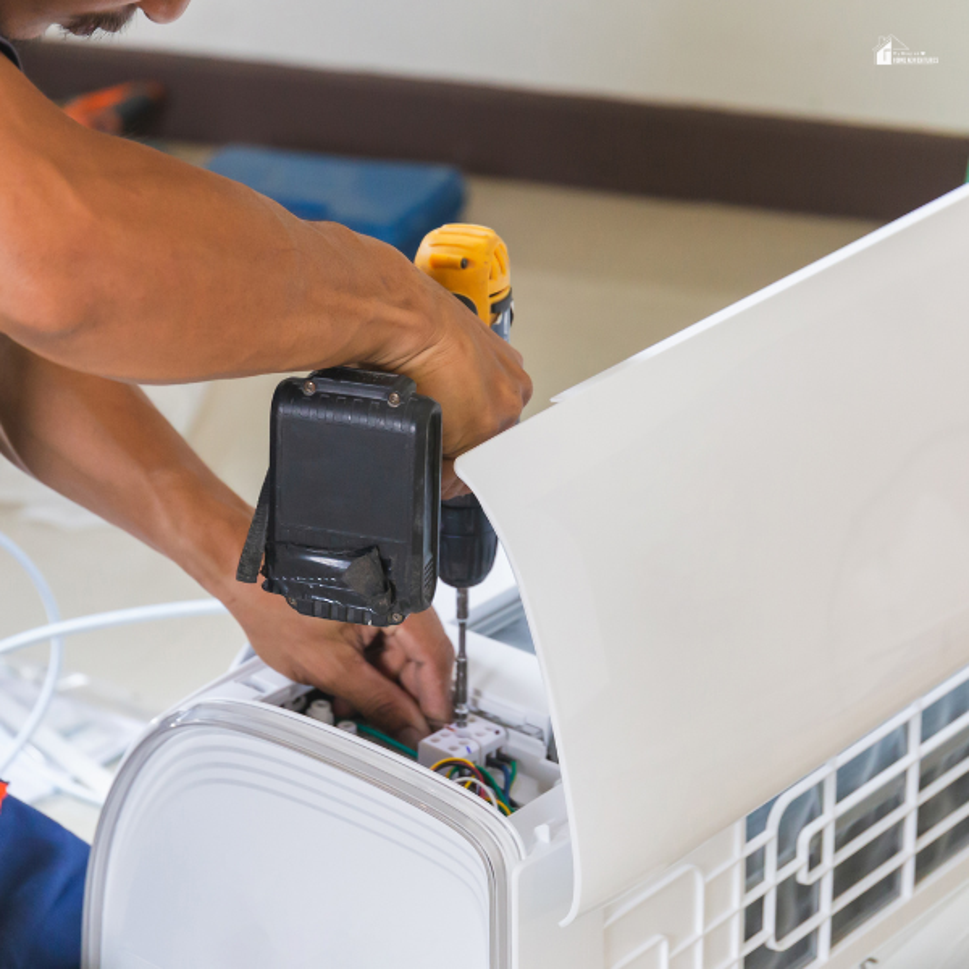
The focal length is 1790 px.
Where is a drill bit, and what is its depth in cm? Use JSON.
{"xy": [461, 662], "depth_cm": 98.9}
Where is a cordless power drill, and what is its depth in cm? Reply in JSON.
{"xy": [377, 477], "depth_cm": 80.4}
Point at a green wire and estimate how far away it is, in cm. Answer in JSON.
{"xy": [386, 740], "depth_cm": 100.3}
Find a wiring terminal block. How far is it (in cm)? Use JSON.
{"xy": [462, 742], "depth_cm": 96.0}
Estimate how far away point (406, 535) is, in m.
0.808
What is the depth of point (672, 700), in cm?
78.7
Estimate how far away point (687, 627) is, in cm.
78.6
